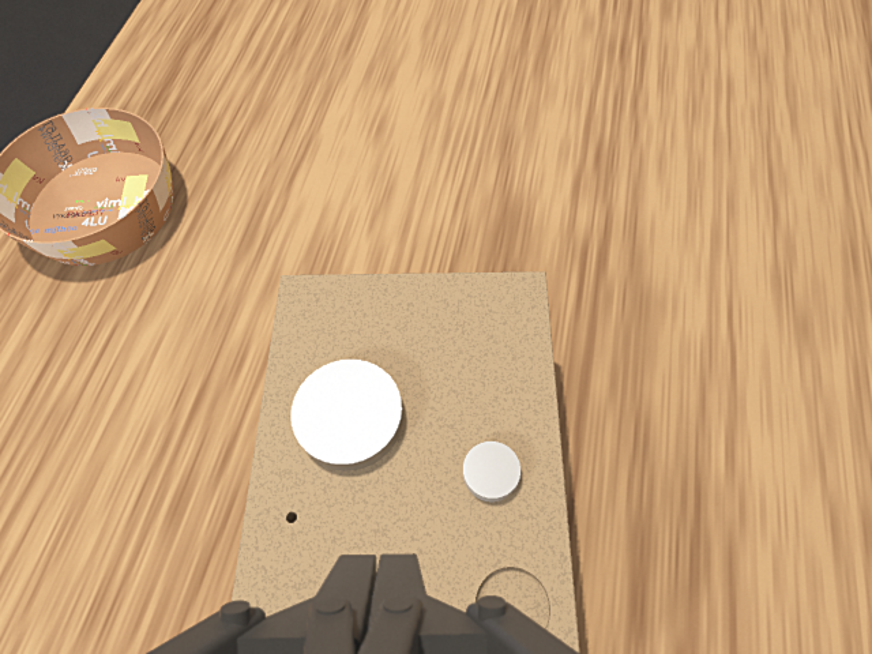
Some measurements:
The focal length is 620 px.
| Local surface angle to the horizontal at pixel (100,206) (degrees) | 0 degrees |
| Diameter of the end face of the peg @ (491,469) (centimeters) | 2.1 cm |
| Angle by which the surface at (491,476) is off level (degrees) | 0 degrees |
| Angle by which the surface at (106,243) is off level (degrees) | 78 degrees |
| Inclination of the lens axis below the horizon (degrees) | 62 degrees |
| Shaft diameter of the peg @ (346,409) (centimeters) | 4.2 cm |
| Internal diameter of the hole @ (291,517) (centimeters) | 0.4 cm |
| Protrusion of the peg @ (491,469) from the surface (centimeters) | 0.6 cm |
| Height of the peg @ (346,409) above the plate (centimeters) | 1.0 cm |
